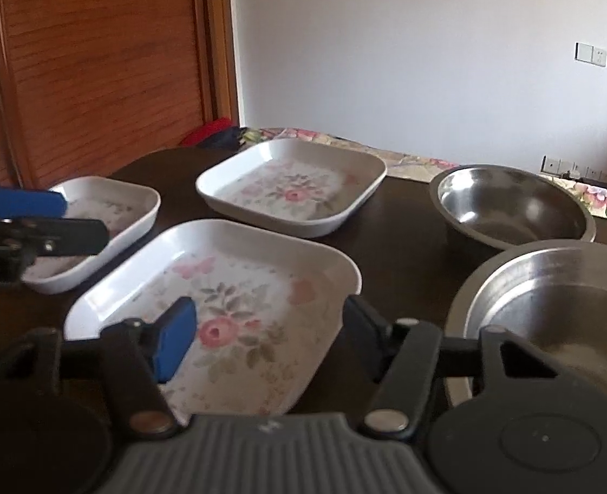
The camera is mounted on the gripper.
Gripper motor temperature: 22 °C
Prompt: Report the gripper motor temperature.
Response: 22 °C

Prompt: how far between the point at (155,115) and the floral dishes at pixel (214,282)
I need it in millimeters. Just the number.
Response: 925

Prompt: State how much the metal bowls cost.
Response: Can't tell from the photo.

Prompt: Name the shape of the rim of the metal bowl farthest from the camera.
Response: Its rim is round.

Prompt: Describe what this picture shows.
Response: A gripper is in front of a dark table holding three white trays with floral patterns and two shiny metal bowls, with a wooden door and a pale wall behind.

Prompt: By how much does the camera's distance to the point at (374,42) exceed its distance to the point at (374,254)? I need it in millimeters. Just the number.
Response: 1510

